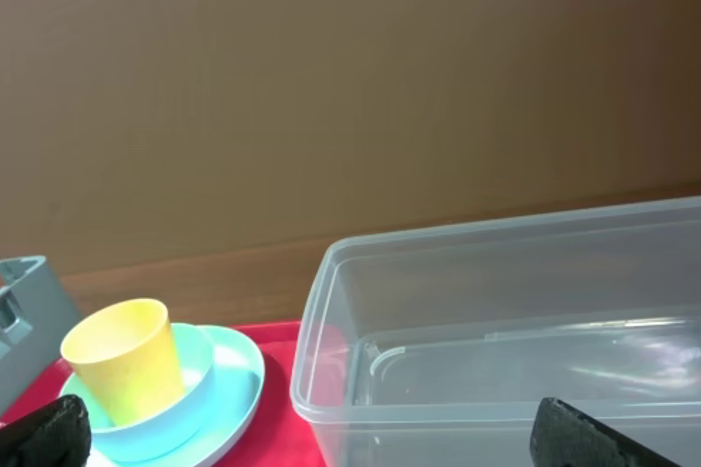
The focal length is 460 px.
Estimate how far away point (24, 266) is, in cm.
46.5
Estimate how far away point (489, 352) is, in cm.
35.9
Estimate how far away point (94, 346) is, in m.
0.329
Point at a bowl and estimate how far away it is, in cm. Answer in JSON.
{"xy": [138, 442], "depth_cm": 30.1}
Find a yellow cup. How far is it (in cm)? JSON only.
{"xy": [120, 355], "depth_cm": 29.8}
